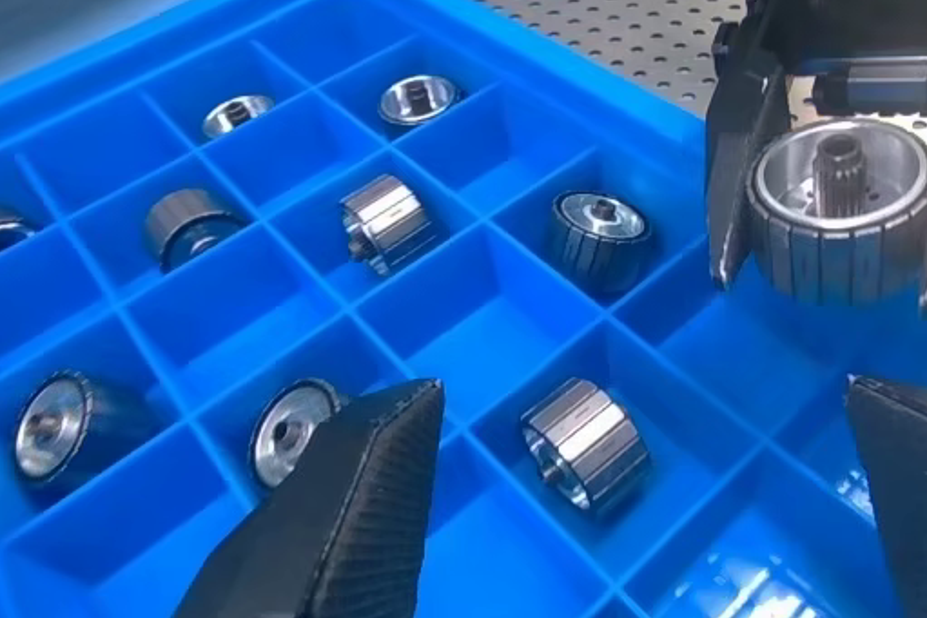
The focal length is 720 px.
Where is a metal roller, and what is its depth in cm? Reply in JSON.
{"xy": [585, 443], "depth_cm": 18.1}
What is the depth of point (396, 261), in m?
0.242
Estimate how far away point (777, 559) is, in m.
0.184
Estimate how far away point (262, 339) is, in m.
0.249
